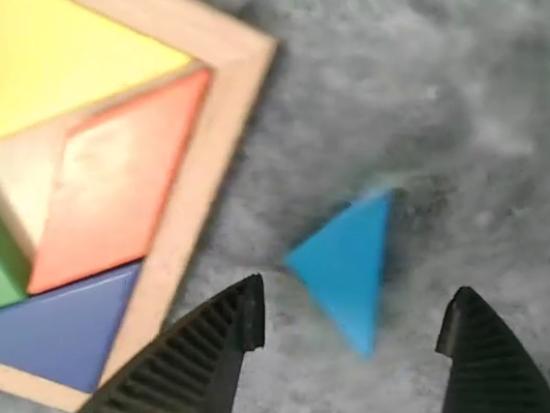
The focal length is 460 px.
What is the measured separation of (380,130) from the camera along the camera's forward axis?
0.374ft

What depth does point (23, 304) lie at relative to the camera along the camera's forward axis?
127mm

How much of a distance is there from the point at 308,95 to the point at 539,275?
8.1 cm

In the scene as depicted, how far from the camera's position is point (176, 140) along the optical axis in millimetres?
110

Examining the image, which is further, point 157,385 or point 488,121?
point 488,121

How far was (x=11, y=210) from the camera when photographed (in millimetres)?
125

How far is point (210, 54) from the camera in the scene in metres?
0.10

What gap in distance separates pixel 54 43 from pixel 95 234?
0.04 meters

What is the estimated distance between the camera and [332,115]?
113 millimetres

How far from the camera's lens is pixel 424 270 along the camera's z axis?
0.13 metres

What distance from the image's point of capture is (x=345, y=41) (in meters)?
0.11

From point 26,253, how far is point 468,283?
121 millimetres

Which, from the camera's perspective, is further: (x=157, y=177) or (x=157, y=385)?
(x=157, y=177)

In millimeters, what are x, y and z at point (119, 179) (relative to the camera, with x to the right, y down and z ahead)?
(-37, -6, 114)

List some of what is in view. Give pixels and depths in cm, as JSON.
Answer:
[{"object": "blue triangle", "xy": [348, 265], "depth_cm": 11.7}]

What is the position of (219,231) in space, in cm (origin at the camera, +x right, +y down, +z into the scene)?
(-1.5, 0.7, 12.8)

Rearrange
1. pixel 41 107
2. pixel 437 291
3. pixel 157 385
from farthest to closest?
pixel 437 291 > pixel 41 107 > pixel 157 385

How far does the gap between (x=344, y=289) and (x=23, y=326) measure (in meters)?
0.09
